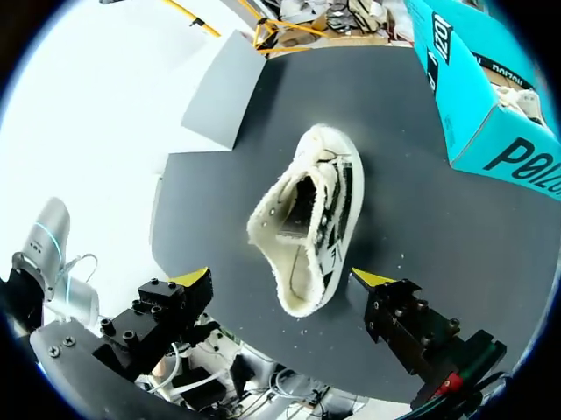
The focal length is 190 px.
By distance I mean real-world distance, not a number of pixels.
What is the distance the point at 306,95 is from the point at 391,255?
0.317m

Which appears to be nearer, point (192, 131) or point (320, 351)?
point (320, 351)

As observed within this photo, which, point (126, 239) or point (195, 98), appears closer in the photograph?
point (195, 98)

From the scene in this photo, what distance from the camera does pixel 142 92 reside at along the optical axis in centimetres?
54.6

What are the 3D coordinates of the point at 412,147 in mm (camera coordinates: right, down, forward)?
(189, -88, 208)

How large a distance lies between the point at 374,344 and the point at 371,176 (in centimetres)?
25.2

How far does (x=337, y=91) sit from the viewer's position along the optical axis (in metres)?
0.279

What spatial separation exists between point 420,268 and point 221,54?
52.7 centimetres

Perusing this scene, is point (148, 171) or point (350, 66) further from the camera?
point (148, 171)

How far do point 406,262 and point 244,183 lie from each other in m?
0.312

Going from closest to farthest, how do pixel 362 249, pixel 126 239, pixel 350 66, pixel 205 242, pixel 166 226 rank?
pixel 362 249
pixel 350 66
pixel 205 242
pixel 166 226
pixel 126 239

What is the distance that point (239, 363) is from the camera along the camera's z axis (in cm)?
76.2

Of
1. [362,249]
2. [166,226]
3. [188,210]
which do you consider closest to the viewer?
[362,249]

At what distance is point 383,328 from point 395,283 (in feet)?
0.084

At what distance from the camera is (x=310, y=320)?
25.1 cm

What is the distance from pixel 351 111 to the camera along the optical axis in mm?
262

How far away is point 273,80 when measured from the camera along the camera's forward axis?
363 mm

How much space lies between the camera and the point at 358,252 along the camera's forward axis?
23.3 cm

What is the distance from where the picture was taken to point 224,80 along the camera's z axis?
31.7cm

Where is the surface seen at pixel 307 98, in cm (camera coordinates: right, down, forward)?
(5.0, -21.2, 31.0)

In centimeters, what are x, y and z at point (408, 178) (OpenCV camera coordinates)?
(17.5, -4.0, 20.9)

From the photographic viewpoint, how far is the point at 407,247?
0.654 ft

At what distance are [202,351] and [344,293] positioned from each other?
6.936 feet
